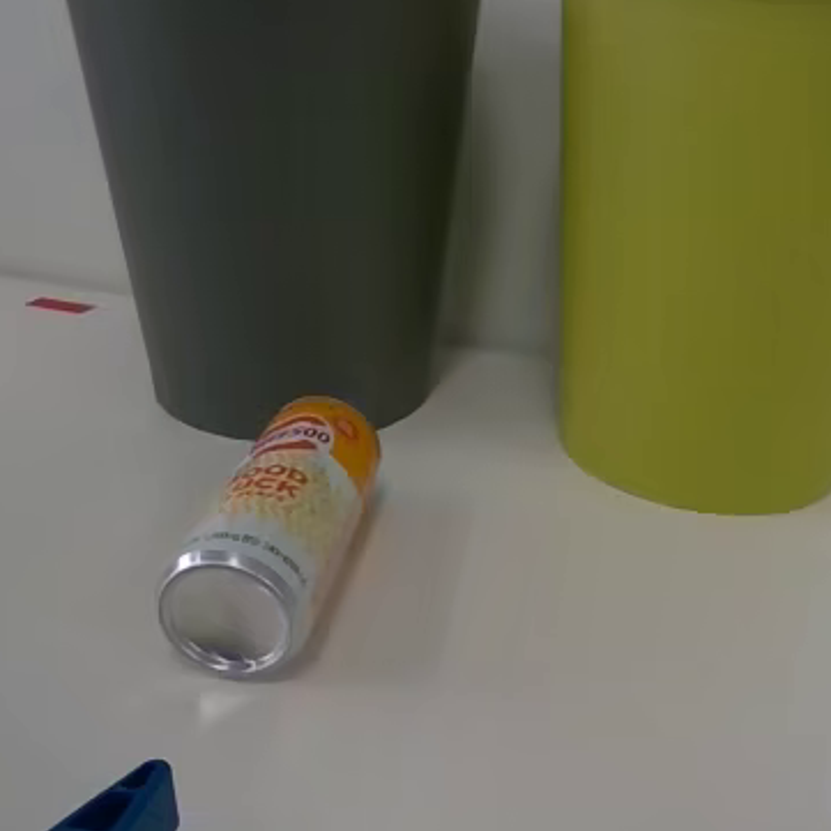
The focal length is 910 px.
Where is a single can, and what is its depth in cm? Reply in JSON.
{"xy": [270, 532], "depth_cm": 30.7}
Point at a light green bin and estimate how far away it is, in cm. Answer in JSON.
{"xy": [765, 215], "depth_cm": 35.8}
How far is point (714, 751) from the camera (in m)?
0.304
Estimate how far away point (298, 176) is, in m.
0.397
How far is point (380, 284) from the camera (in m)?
0.450
